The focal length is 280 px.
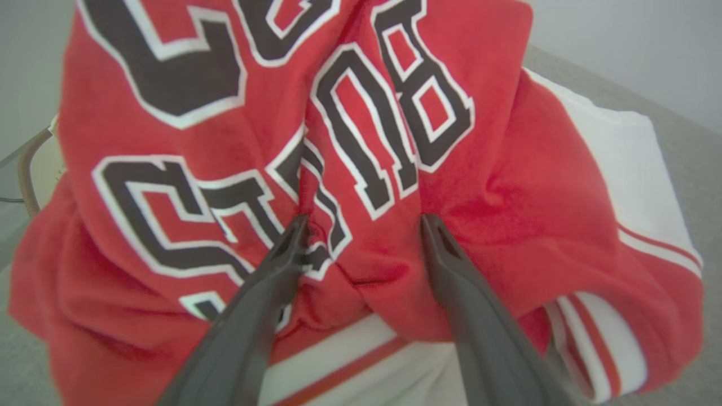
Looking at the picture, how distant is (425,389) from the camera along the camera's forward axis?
0.101m

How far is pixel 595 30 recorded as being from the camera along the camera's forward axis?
31.2cm

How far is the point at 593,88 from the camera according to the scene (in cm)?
21.0

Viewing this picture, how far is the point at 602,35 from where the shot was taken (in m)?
0.312

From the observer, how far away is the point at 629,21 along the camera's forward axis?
28.9cm

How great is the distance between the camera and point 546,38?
13.49 inches

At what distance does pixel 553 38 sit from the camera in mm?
340

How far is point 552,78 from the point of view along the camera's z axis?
208mm

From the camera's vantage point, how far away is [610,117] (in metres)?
0.176
